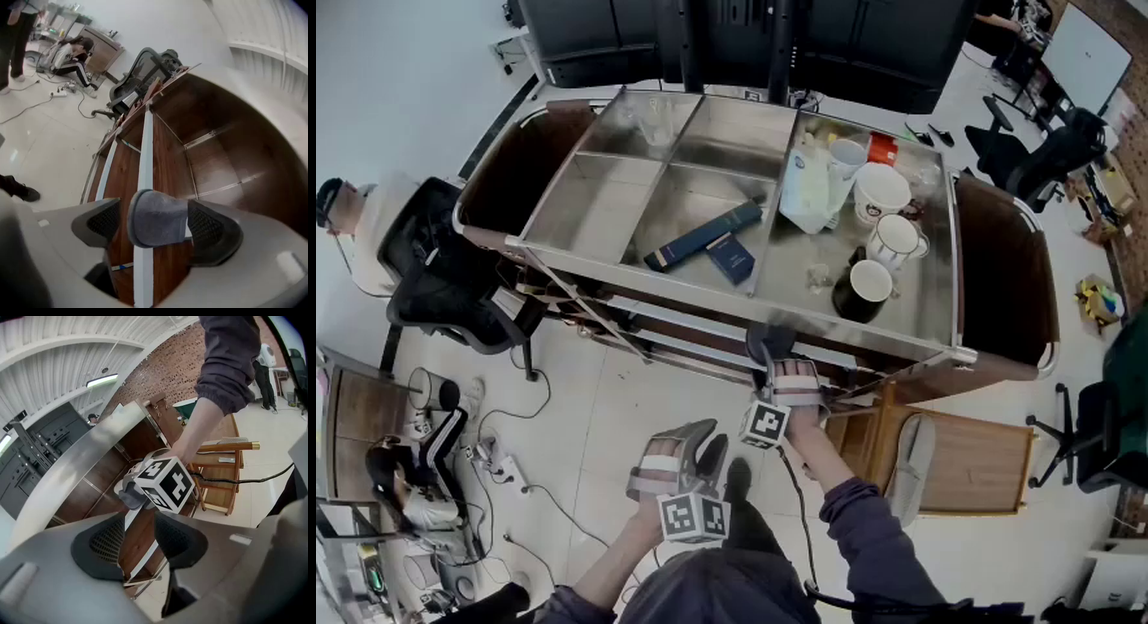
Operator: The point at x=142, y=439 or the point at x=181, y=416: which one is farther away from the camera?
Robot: The point at x=181, y=416
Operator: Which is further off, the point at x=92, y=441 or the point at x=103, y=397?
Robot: The point at x=103, y=397
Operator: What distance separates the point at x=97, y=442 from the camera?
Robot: 0.219 m
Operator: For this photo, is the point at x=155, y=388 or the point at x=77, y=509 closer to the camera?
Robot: The point at x=77, y=509
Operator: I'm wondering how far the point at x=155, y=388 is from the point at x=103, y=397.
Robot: 2.691 m
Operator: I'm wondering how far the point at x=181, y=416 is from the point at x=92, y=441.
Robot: 2.924 m
